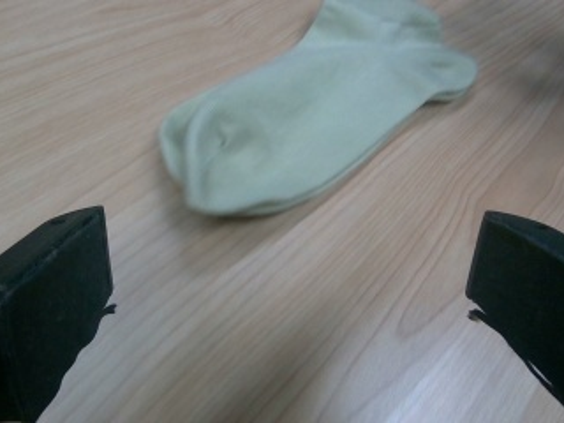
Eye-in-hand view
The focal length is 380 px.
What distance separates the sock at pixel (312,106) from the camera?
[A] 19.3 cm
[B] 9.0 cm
A
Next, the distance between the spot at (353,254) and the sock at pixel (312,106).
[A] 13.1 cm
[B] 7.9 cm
B
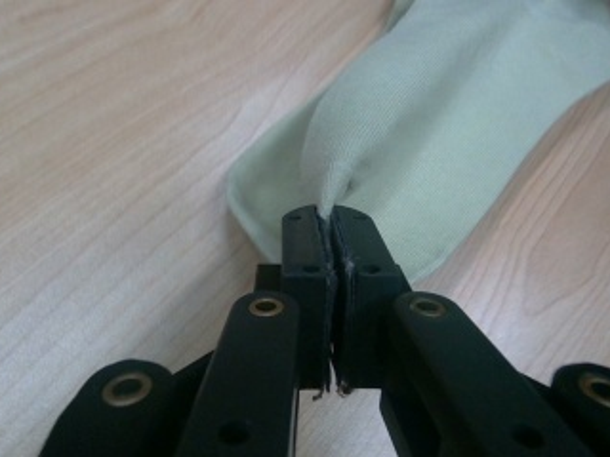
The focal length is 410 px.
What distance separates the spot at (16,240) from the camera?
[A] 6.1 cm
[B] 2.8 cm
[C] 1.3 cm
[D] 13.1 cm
D
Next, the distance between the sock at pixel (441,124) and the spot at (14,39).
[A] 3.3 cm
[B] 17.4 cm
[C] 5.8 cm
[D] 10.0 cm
B
